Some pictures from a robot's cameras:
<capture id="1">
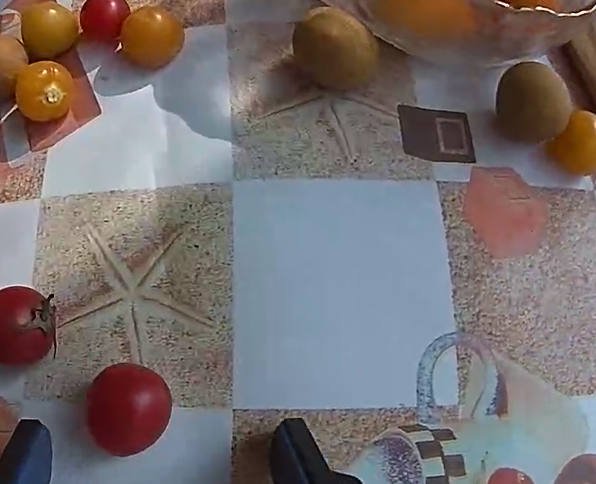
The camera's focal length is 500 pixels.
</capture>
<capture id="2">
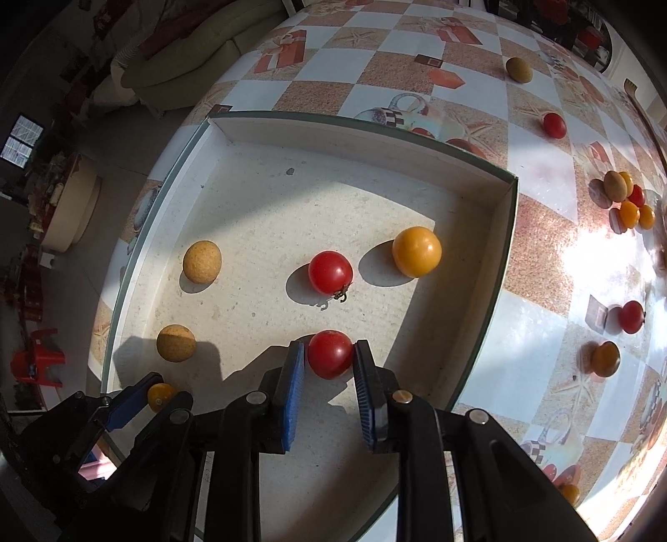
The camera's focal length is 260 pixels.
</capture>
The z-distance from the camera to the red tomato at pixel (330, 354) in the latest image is 4.4 inches.
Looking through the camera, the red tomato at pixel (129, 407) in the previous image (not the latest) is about 4.4 inches away.
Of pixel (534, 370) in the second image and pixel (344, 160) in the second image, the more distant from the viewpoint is pixel (344, 160) in the second image.
